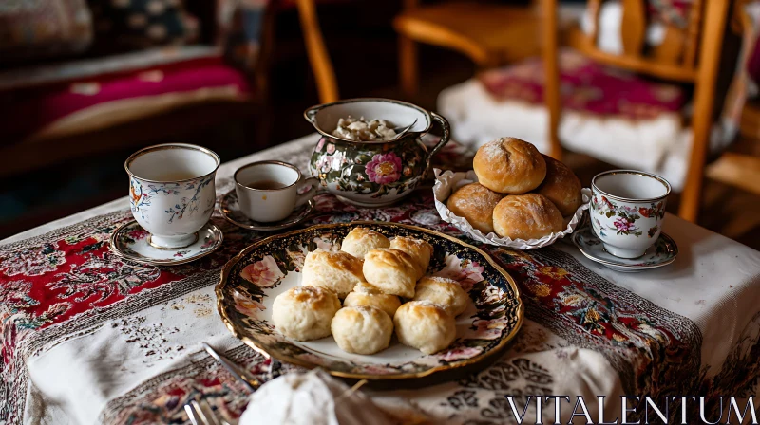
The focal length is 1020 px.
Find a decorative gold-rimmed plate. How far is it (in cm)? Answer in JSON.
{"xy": [398, 359], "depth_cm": 95.5}
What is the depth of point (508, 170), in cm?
111.3
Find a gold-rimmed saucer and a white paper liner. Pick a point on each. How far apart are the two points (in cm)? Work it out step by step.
Gold-rimmed saucer: at (162, 256), depth ~ 109.5 cm
White paper liner: at (492, 238), depth ~ 111.6 cm
Difference in the image plane ~ 35.8 cm
Depth difference = 111.6 - 109.5 = 2.1 cm
Straight-line distance = sqrt(difference in the image plane**2 + depth difference**2) = sqrt(35.8**2 + 2.1**2) = 35.9 cm
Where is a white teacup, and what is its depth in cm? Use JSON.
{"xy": [172, 192], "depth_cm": 106.3}
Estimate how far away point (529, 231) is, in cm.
110.7
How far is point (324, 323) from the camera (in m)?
0.96
